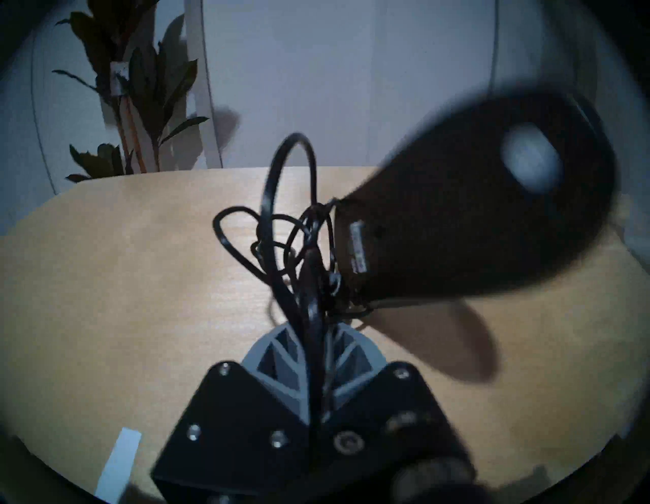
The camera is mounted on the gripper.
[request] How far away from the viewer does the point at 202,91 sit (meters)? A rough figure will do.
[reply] 1.04 meters
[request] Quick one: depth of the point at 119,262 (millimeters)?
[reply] 165 millimeters
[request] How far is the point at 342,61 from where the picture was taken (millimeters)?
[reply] 1039 millimeters
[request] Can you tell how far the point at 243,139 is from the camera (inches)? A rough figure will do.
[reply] 49 inches
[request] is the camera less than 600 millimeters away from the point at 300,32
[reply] no
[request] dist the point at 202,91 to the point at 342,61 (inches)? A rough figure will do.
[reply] 26 inches
